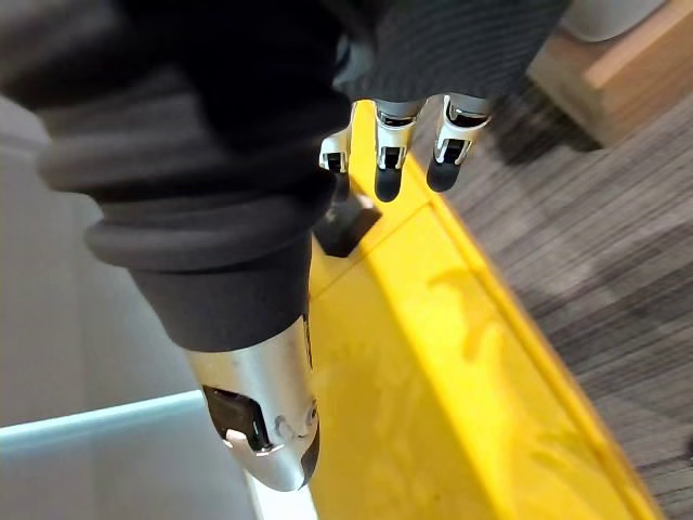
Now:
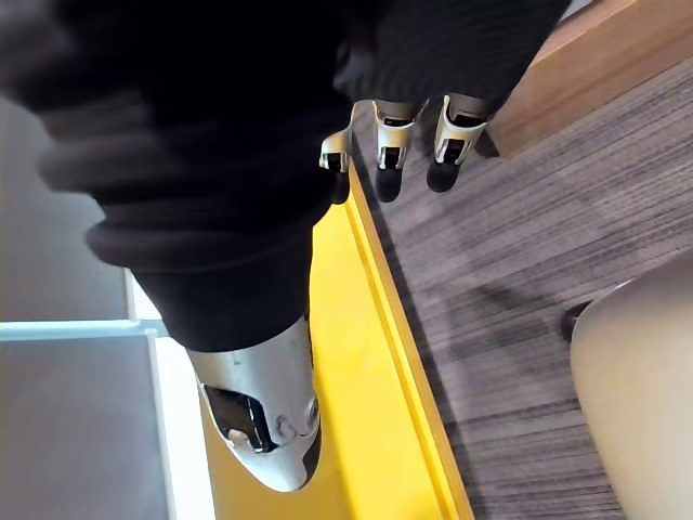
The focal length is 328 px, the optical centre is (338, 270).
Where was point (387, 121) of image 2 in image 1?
on the gripper
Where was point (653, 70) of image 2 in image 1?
out of view
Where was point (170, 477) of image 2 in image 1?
out of view
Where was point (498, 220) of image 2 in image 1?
[622, 219]
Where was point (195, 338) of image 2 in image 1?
on the gripper
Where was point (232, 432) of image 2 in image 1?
on the gripper
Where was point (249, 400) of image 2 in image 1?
on the gripper
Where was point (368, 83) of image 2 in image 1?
on the gripper
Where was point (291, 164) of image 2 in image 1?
on the gripper
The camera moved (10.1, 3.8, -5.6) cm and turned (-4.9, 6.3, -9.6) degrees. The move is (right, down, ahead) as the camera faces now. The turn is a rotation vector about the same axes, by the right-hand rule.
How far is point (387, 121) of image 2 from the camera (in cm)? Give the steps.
In image 1: it moves with the camera, so can't triangulate
Depth ≈ 15.3 cm
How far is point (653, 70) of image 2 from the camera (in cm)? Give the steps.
In image 1: out of view, so can't triangulate
Depth ≈ 48.9 cm
